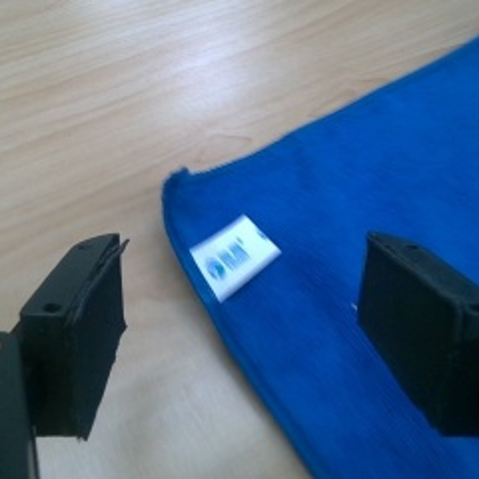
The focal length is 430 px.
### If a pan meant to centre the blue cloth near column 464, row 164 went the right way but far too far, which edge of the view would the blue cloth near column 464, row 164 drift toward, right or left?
Left.

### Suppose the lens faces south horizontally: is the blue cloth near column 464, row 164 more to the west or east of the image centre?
West.

